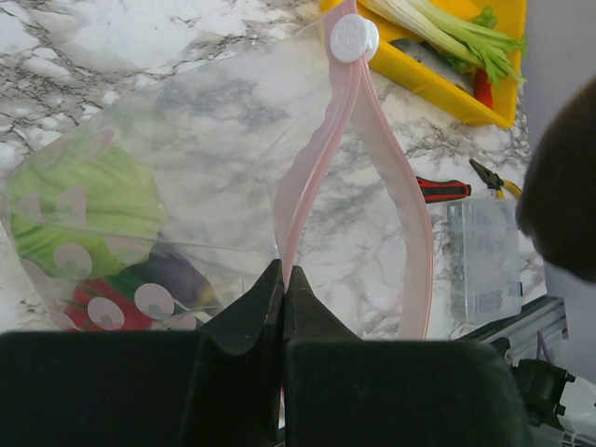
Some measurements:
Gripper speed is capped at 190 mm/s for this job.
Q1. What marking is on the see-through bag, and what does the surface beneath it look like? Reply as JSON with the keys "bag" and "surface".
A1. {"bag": "pale round dots", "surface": "white with grey marble veining"}

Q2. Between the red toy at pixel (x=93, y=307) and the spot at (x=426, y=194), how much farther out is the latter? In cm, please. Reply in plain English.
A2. 26.7 centimetres.

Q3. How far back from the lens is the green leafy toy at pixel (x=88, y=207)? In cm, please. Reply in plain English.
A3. Looks like 27.1 centimetres.

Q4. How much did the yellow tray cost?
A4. Can't tell from the photo

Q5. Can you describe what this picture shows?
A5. A black gripper hovers over a marbled surface with a see-through bag of colourful produce-like items, a yellow tray holding more of them, a few hand tools and a clear plastic box.

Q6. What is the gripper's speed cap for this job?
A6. 190 mm/s

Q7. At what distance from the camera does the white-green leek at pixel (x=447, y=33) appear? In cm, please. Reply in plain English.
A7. The camera is 55.0 centimetres from the white-green leek at pixel (x=447, y=33).

